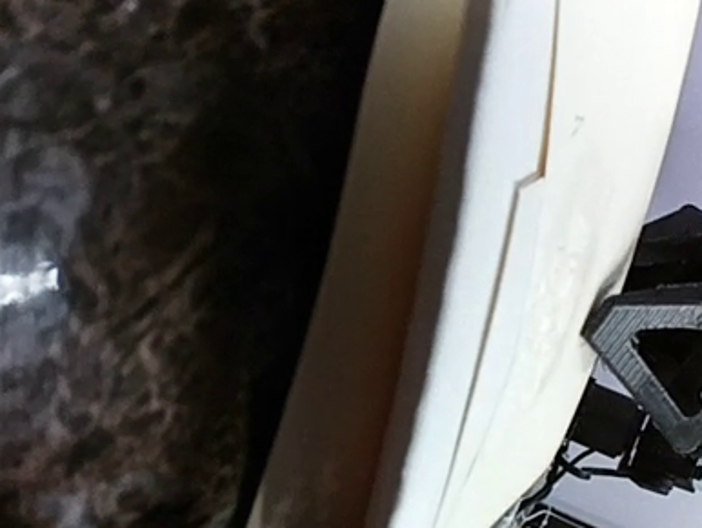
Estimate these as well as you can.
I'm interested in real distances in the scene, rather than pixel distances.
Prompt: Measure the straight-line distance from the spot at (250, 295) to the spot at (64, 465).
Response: 0.024 meters.

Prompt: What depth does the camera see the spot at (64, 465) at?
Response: 0.044 meters.

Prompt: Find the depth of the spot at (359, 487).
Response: 0.074 meters.

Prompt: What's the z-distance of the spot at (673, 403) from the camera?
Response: 0.189 meters.

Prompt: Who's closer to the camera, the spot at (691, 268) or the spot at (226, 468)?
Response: The spot at (226, 468).

